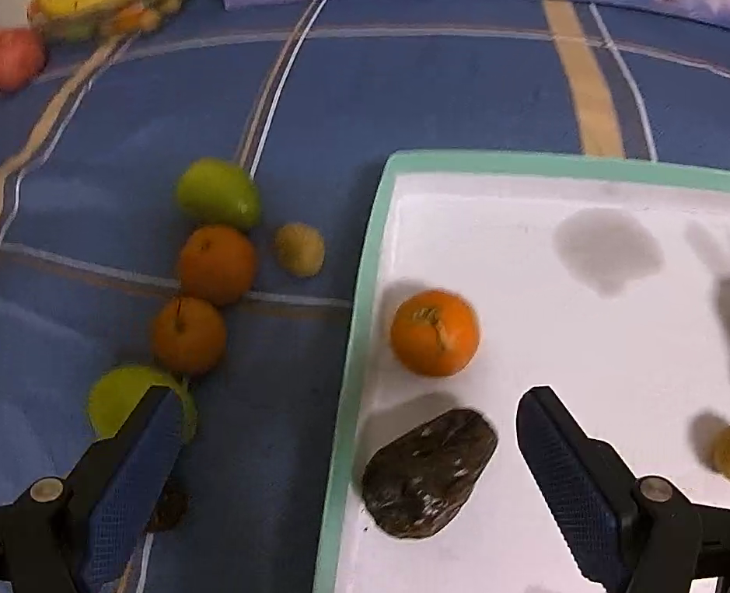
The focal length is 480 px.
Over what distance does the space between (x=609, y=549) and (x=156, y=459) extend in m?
0.092

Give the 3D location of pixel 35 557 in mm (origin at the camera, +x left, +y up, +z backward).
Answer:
(50, -42, -52)

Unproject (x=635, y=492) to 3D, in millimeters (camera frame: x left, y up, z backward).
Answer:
(-49, -36, -72)

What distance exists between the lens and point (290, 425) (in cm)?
19.9

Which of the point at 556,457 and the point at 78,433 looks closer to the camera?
the point at 556,457

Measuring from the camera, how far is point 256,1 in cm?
37.2

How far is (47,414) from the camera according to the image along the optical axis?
21.3cm

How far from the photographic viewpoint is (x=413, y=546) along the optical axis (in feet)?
0.551

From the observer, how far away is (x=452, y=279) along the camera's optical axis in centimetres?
21.8

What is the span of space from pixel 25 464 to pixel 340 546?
176mm

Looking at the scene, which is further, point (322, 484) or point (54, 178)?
point (54, 178)

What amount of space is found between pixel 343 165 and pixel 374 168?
18mm

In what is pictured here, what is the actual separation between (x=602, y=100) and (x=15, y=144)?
0.480 meters

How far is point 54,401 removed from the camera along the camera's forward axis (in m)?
0.216

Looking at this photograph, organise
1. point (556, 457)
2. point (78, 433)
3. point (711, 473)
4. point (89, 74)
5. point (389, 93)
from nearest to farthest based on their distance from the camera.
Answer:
1. point (556, 457)
2. point (711, 473)
3. point (78, 433)
4. point (389, 93)
5. point (89, 74)

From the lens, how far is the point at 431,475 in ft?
0.503

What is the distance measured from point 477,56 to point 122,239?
0.860ft

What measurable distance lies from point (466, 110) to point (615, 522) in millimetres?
249

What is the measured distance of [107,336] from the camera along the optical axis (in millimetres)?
231

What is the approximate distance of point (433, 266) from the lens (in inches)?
8.78

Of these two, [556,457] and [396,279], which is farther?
[396,279]

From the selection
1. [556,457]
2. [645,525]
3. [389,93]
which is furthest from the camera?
[389,93]

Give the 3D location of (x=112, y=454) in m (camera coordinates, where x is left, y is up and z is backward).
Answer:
(0.049, -0.032, -0.081)
